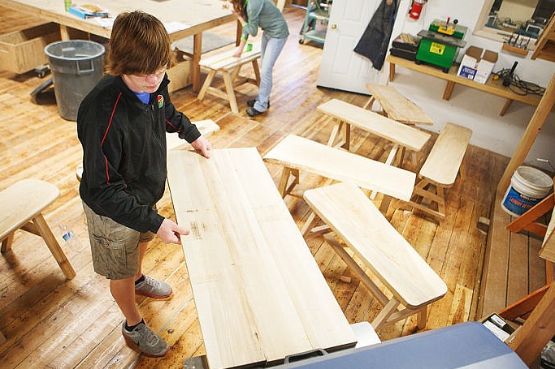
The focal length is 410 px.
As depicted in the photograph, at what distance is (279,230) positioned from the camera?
1624 millimetres

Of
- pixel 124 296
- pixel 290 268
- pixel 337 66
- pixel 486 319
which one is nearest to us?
pixel 290 268

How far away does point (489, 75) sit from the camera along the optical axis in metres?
3.94

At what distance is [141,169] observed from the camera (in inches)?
57.3

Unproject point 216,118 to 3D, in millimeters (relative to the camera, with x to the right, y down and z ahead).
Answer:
(-625, -673, 4165)

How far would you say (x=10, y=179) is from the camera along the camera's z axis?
291 cm

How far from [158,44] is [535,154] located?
4281mm

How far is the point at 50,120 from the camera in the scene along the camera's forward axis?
370 centimetres

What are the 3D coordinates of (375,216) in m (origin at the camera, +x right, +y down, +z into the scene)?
(0.55, 0.18, 2.33)

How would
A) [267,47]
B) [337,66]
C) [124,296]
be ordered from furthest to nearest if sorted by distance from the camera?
[337,66] > [267,47] > [124,296]

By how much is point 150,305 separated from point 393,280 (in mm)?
1312

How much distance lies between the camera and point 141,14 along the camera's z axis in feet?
3.96

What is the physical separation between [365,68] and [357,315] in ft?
11.3

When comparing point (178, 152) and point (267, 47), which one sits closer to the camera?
point (178, 152)

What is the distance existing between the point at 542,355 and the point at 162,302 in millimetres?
1971

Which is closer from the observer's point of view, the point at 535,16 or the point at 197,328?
the point at 197,328

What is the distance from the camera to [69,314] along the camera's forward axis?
6.95ft

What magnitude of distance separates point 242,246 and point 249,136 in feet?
8.29

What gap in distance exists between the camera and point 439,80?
446 cm

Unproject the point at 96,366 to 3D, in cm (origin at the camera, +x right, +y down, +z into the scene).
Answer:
(-86, 87, 191)

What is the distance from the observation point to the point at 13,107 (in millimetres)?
3794

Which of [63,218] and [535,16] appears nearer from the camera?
[63,218]

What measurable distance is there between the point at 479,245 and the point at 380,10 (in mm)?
2855
